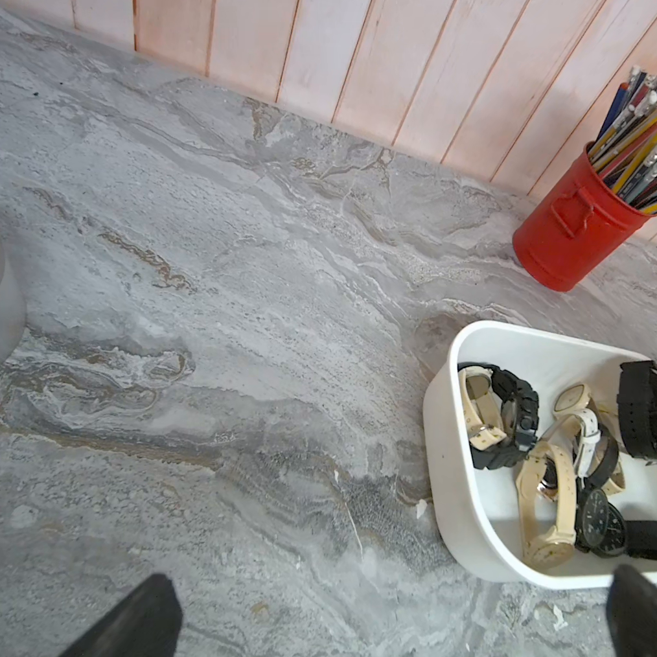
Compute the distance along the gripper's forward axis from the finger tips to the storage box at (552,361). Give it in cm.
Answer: 24.5
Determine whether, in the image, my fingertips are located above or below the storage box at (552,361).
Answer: below
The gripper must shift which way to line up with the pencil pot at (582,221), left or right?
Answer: right
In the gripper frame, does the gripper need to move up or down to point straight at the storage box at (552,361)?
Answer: down
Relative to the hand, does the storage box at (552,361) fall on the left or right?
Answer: right
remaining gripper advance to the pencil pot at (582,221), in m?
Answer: 0.354
